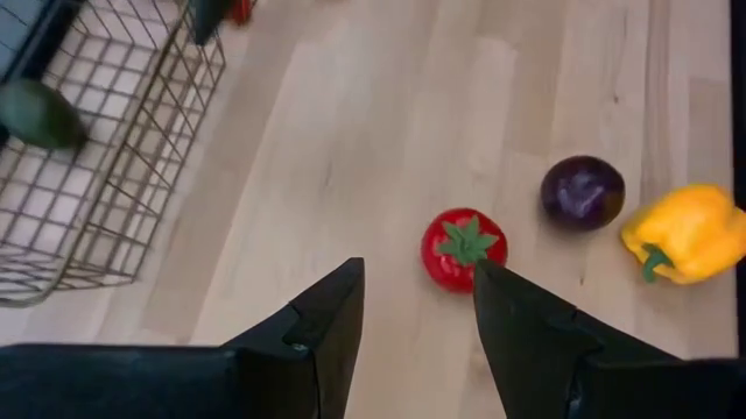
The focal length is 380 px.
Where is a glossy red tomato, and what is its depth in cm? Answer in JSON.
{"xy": [464, 247], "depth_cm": 28.0}
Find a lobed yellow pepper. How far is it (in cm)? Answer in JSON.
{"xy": [689, 233], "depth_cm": 28.7}
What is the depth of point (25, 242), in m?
0.329
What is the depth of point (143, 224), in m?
0.337
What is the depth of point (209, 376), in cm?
3.6
